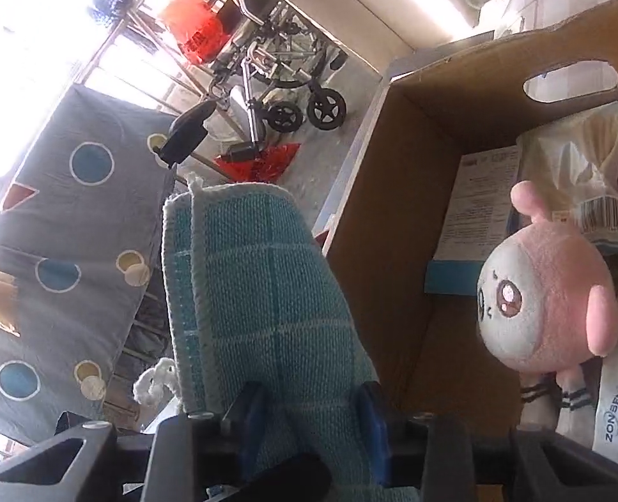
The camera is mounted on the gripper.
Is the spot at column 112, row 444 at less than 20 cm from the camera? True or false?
True
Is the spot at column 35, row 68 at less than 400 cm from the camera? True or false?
True
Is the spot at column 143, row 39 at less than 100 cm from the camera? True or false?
False
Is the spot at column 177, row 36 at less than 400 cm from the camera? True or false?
True
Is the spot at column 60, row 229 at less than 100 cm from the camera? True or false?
False
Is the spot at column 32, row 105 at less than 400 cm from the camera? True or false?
True
